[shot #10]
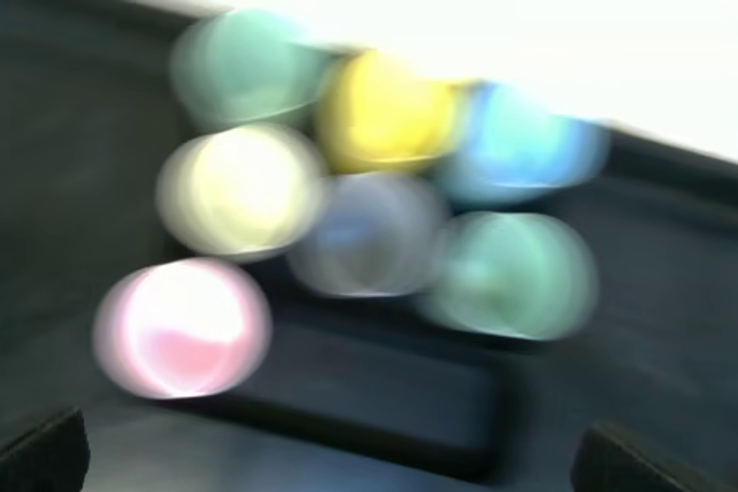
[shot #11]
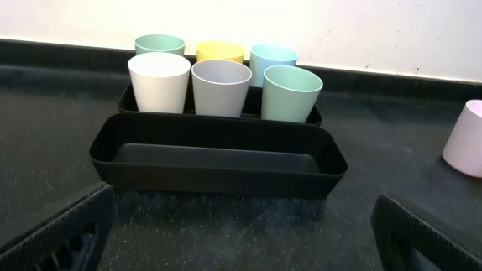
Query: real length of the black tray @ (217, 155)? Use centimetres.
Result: approximately 26.4 centimetres
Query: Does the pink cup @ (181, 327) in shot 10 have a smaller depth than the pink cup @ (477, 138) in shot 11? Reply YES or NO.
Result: YES
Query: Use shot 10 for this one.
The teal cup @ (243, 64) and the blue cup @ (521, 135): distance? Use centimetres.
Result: approximately 17.7 centimetres
